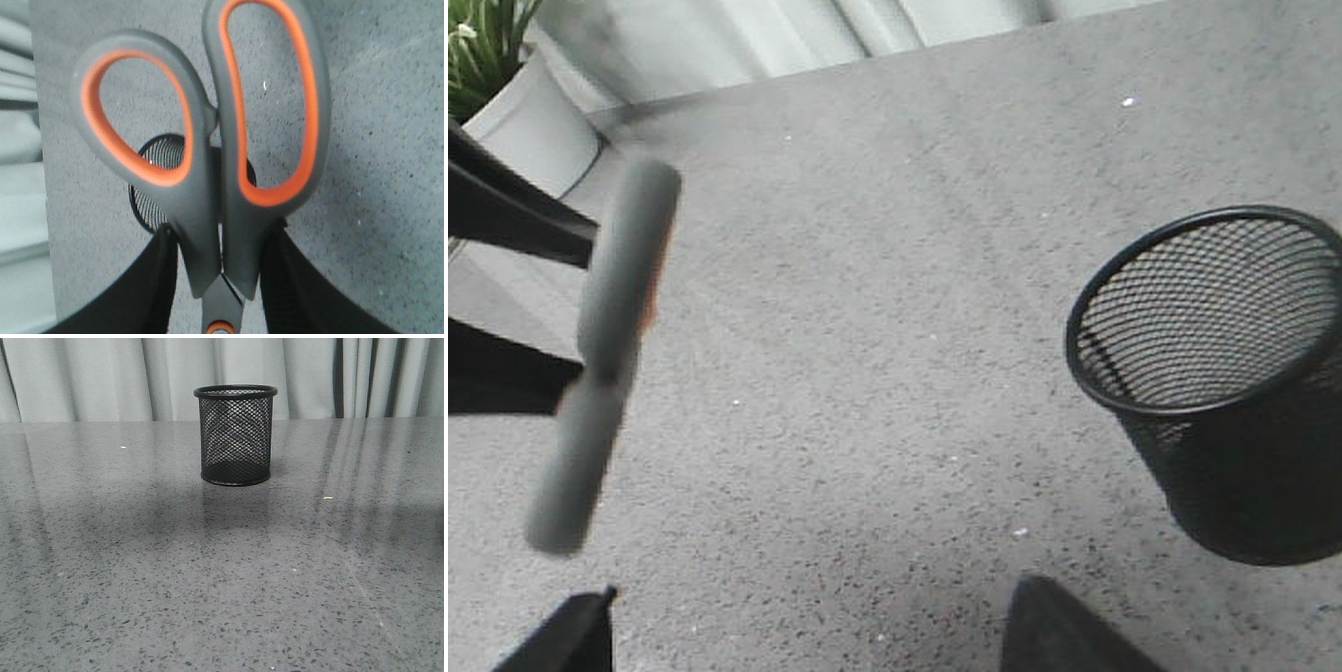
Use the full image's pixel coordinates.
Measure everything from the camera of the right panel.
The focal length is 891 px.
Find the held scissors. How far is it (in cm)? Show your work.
Position in the image: (604, 355)
Edge pixels: (554, 553), (652, 160)
Size in pixels = sqrt((652 - 554)^2 + (553 - 160)^2) = 405 px
Real size: about 7.5 cm
Depth = focal length * real size / size in pixels = 891 * 7.5 / 405 = 16.5 cm
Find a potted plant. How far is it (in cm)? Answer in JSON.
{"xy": [478, 69], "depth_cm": 97.5}
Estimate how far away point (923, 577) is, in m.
0.404
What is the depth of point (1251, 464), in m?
0.284
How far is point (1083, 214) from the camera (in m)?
0.500
